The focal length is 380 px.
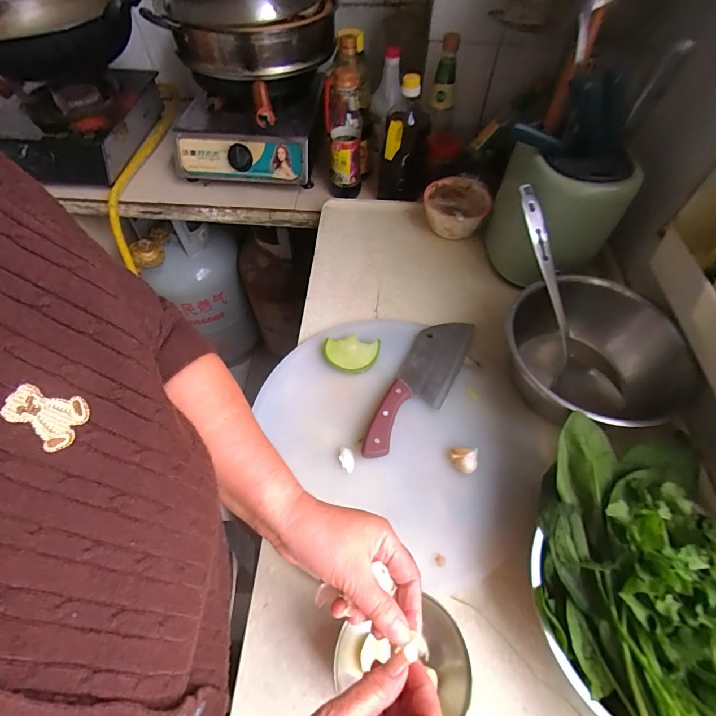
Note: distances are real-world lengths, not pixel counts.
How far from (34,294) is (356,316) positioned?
49.3cm

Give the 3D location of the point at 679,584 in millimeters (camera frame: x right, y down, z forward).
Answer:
(285, 201, 340)

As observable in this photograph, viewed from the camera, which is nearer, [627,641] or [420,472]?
[627,641]

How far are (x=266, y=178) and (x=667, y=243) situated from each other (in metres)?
0.75

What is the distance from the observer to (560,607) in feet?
1.22

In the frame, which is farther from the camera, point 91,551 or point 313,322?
point 313,322

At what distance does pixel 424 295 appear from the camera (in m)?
0.66

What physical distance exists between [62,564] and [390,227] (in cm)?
71.4

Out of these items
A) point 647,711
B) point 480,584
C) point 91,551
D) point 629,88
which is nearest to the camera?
point 91,551

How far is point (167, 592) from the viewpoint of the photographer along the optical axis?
0.19 m

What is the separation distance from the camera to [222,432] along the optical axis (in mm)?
311

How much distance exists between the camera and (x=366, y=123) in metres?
0.87

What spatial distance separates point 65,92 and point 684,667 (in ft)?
4.74

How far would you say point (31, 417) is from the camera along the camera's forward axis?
6.46 inches

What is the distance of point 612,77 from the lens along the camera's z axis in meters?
0.46

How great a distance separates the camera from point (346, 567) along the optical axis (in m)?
0.28

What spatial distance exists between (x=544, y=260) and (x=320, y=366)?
0.36 metres

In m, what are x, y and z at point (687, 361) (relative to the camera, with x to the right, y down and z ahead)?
(0.392, 0.004, 0.458)

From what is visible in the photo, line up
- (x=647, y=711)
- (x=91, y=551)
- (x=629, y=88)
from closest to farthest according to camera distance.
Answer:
(x=91, y=551), (x=647, y=711), (x=629, y=88)

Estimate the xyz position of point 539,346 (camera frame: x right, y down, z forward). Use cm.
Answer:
(29.1, -1.9, 61.6)

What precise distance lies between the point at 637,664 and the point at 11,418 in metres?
0.47

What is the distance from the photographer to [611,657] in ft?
1.12

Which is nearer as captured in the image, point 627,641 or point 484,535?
point 627,641
